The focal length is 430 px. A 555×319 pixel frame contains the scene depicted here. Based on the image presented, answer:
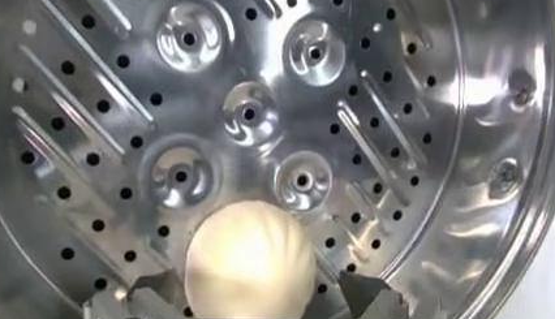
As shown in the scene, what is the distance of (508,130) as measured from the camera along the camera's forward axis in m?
0.25

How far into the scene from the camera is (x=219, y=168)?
0.24m

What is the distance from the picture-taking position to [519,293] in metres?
0.54

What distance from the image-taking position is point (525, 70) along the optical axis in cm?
24.2

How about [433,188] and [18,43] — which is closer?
[18,43]

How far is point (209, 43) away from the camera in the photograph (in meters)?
0.22

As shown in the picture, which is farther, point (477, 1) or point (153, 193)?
point (477, 1)

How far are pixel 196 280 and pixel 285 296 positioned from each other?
0.05 metres

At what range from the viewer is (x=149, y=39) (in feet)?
0.70

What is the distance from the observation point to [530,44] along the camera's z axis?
0.774ft

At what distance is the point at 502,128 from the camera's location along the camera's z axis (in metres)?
0.26

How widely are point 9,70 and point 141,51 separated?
0.06 metres

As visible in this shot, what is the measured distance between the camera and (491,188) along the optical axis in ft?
0.84

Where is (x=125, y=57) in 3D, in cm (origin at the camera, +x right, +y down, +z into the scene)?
(-7.6, -5.1, 20.9)

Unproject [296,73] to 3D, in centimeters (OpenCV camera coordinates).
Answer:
(1.0, -4.8, 24.4)

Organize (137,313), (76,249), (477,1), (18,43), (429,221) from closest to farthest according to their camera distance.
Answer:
(137,313) < (18,43) < (76,249) < (477,1) < (429,221)

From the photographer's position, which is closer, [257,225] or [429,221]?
[257,225]

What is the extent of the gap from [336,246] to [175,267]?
0.10 meters

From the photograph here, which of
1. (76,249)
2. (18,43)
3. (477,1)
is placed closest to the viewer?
(18,43)

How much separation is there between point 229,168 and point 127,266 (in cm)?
8.0

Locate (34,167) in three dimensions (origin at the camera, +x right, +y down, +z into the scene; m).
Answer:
(-0.119, 0.004, 0.199)

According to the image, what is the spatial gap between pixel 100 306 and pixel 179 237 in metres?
0.09
